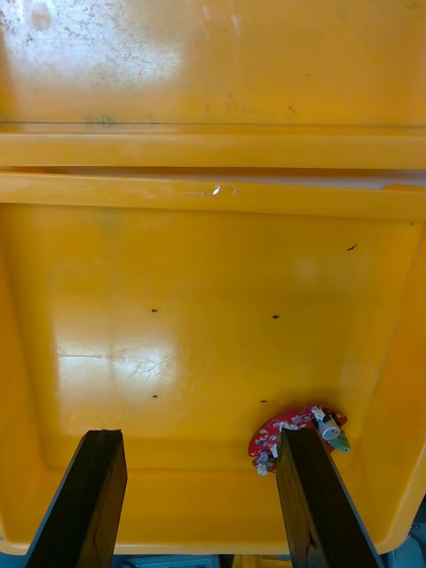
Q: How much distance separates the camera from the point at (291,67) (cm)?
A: 20.8
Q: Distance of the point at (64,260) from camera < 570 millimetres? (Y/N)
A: Y
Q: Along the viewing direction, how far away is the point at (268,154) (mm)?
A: 165
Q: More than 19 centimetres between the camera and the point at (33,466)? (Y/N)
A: Y
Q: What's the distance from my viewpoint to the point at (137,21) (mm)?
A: 197
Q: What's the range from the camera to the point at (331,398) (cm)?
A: 30.9
